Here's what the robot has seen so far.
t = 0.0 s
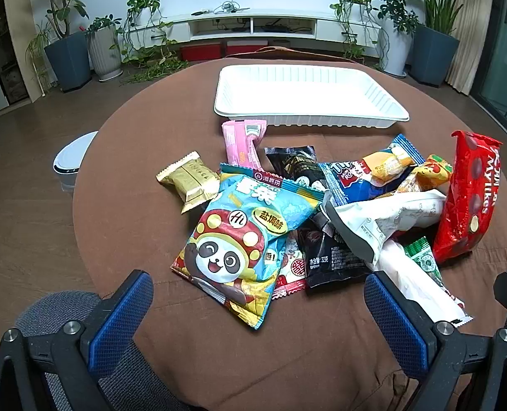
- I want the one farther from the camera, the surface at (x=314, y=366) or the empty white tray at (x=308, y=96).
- The empty white tray at (x=308, y=96)
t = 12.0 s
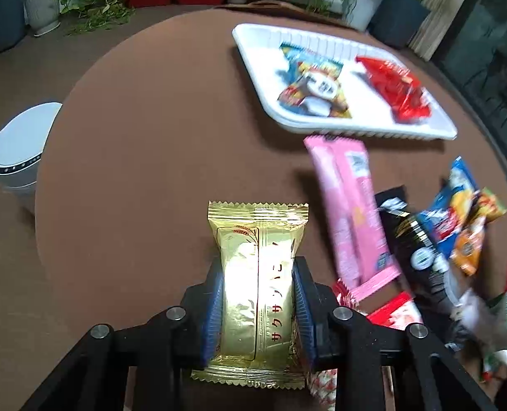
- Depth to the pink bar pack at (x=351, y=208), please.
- About 174 millimeters
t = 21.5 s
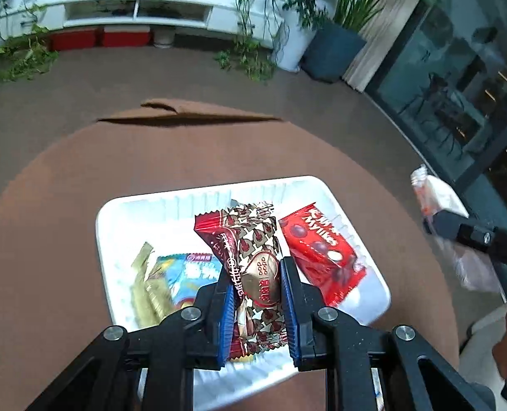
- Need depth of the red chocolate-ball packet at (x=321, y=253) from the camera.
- About 294 millimeters
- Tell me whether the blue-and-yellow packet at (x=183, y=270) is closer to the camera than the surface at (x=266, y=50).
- Yep
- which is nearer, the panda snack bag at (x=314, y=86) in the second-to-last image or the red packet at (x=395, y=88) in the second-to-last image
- The panda snack bag
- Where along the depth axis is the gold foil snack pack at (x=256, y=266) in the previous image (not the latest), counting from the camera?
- About 112 millimeters
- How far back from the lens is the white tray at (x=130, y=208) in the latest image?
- About 252 millimeters
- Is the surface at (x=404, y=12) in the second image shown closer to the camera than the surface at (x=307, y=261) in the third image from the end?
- Nope
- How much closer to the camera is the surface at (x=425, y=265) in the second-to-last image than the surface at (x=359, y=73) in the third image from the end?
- 322 millimeters
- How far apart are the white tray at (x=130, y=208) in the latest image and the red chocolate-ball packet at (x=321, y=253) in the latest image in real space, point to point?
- About 220 millimeters
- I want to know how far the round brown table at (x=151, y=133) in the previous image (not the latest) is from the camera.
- About 230 millimeters
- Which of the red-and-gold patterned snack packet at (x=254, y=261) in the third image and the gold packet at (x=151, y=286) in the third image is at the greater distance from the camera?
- The gold packet
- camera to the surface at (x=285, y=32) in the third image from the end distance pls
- About 1991 millimeters
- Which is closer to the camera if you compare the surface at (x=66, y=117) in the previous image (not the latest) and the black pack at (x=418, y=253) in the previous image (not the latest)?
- The black pack at (x=418, y=253) in the previous image (not the latest)
